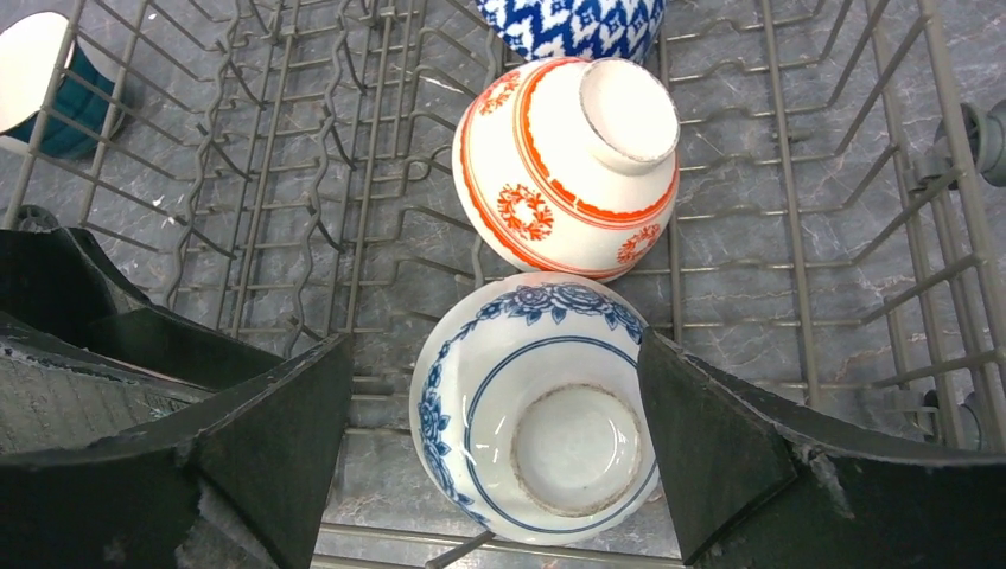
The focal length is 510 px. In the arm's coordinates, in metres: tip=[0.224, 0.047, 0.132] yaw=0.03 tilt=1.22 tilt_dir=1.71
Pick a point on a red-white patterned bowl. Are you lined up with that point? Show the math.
Red-white patterned bowl: pixel (564, 157)
Going straight down, the gripper lands at: (524, 363)
Error right in the image: about 0.017 m
Error up in the image: about 0.082 m
Image right, in the arm's axes = (cos(yaw), sin(yaw)) = (cos(0.03), sin(0.03)) = (1.000, 0.030)
Image up, in the arm's axes = (-sin(yaw), cos(yaw)) = (-0.030, 1.000)
Move = error right * image right + error up * image up = 0.017 * (1.000, 0.030) + 0.082 * (-0.030, 1.000) = (0.015, 0.083) m
New position = tip + move = (0.224, 0.047) + (0.015, 0.083) = (0.239, 0.130) m
Distance to move = sqrt(0.015^2 + 0.083^2) = 0.084 m
Lined up (within 0.02 m)? 0.084 >= 0.02, so no
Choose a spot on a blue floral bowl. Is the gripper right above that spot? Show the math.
Blue floral bowl: pixel (549, 29)
Going straight down, the gripper lands at: (524, 363)
Error right in the image: about 0.011 m
Error up in the image: about 0.166 m
Image right, in the arm's axes = (cos(yaw), sin(yaw)) = (cos(0.03), sin(0.03)) = (1.000, 0.030)
Image up, in the arm's axes = (-sin(yaw), cos(yaw)) = (-0.030, 1.000)
Move = error right * image right + error up * image up = 0.011 * (1.000, 0.030) + 0.166 * (-0.030, 1.000) = (0.006, 0.166) m
New position = tip + move = (0.224, 0.047) + (0.006, 0.166) = (0.230, 0.213) m
Distance to move = sqrt(0.006^2 + 0.166^2) = 0.166 m
Lined up (within 0.02 m)? 0.166 >= 0.02, so no
